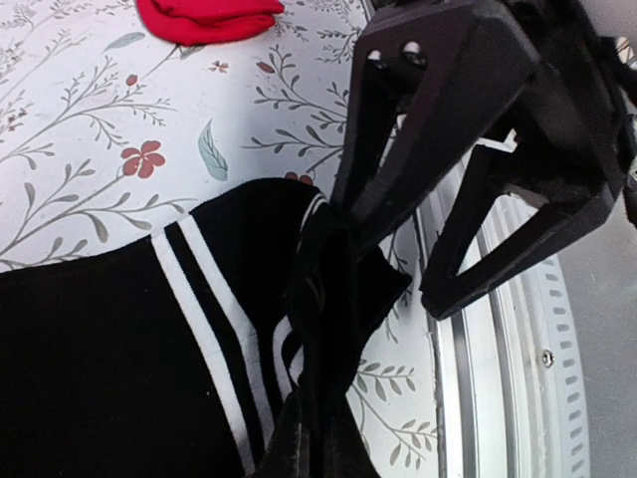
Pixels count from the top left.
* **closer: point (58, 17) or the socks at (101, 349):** The socks at (101, 349)
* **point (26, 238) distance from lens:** 0.086 meters
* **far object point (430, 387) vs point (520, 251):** Point (430, 387)
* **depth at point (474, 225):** 0.127 meters
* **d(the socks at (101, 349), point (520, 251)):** 0.131 meters
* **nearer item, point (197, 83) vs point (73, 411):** Point (73, 411)
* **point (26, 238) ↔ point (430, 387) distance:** 0.158 meters
